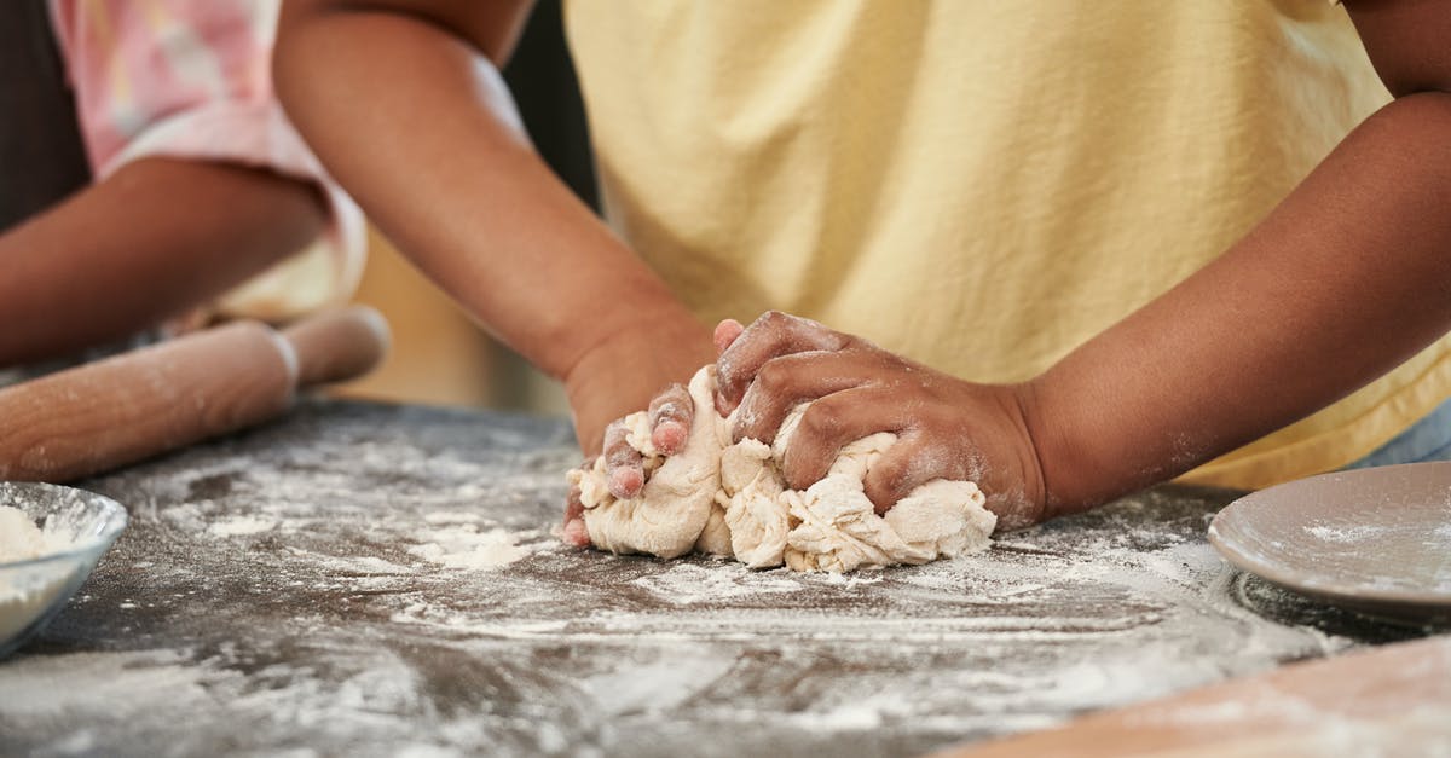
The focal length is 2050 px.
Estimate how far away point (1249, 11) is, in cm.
83.3
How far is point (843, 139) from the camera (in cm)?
91.5
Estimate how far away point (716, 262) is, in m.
0.962
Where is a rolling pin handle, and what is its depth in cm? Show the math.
Position in the image: (336, 345)
Opposite edges: (292, 356), (387, 330)
Size in the image = sqrt((387 - 292)^2 + (356 - 330)^2) = 98 px
Physical size ≈ 5.5 cm
Depth = focal length * physical size / size in the image = 2050 * 5.5 / 98 = 115.1 cm
